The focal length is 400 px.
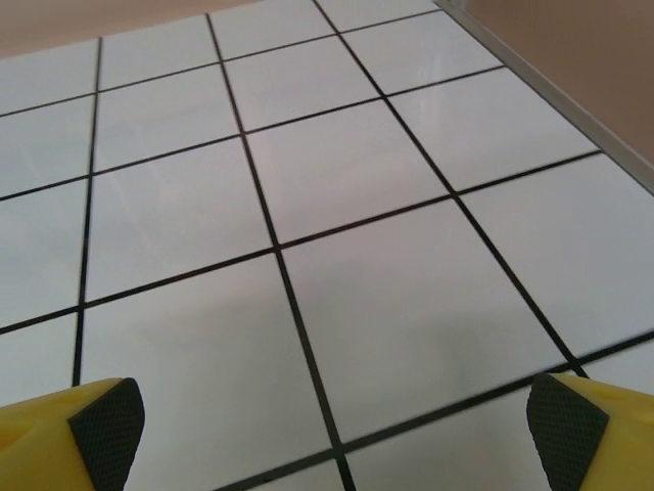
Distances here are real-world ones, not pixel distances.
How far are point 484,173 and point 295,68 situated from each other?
0.172 metres

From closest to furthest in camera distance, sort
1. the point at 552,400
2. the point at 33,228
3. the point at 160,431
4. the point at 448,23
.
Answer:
the point at 552,400 < the point at 160,431 < the point at 33,228 < the point at 448,23

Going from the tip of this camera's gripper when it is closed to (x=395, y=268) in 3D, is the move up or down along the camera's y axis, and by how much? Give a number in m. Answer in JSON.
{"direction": "up", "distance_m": 0.025}

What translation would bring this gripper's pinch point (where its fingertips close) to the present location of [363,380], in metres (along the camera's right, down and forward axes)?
(0.013, 0.019, 0.073)

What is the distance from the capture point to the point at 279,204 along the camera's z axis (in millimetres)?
228

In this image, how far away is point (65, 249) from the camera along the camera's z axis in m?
0.221

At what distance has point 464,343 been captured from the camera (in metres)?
0.171

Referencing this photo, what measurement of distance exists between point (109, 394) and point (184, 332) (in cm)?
10.6

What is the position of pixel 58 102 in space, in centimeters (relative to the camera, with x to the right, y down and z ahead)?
(-21.0, -11.5, 31.3)

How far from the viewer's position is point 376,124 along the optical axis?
264mm

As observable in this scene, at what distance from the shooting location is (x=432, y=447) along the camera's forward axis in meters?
0.149

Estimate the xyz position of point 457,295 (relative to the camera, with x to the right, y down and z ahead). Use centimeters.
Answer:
(6.0, 2.1, 18.5)

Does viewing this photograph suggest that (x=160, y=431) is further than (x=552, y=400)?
Yes

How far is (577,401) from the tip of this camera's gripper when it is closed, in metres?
0.049

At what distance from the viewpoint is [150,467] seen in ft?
0.499

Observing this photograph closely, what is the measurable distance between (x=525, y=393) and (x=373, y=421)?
0.200 feet

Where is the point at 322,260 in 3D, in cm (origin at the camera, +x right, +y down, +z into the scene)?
(-0.2, 0.5, 20.3)

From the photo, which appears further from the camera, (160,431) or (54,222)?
(54,222)

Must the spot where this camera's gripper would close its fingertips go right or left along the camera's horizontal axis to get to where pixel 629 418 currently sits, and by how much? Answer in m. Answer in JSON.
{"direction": "right", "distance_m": 0.049}

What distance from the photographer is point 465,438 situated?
0.150 meters

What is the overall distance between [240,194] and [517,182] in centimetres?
15.7

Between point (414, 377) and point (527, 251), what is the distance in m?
0.087

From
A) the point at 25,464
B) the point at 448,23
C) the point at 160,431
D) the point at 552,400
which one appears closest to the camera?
the point at 25,464

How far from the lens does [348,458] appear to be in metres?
0.149

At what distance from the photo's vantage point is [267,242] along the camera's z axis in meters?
0.212

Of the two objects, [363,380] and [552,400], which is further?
[363,380]

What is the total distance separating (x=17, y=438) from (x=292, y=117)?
24.2 centimetres
